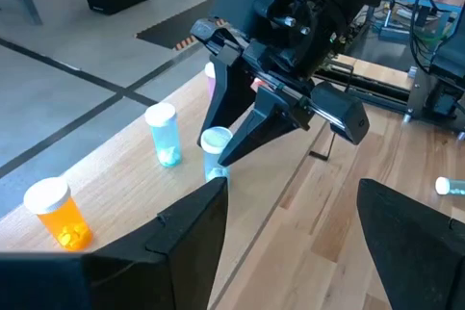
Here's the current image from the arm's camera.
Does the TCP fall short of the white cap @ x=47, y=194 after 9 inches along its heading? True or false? False
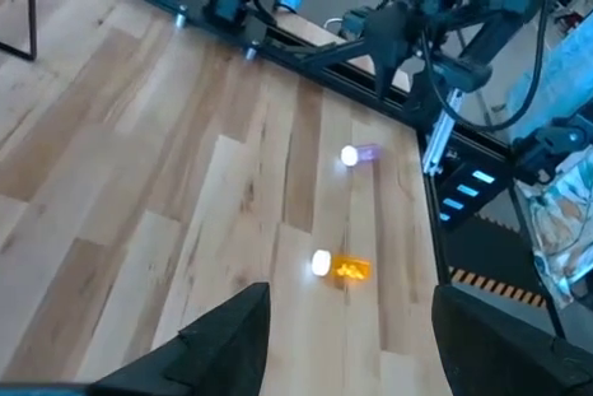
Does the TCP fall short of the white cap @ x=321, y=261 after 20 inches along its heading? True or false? False
